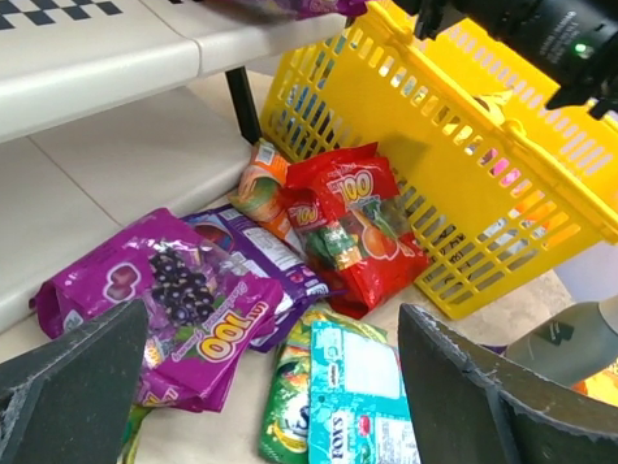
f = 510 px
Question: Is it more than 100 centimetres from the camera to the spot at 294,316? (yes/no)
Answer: No.

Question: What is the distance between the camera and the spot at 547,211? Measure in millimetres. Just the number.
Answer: 503

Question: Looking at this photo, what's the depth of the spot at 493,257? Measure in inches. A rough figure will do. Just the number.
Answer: 22

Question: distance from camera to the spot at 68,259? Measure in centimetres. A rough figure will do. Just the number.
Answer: 41

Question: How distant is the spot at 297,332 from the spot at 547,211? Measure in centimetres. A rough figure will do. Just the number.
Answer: 27

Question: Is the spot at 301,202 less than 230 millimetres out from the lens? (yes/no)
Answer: No.

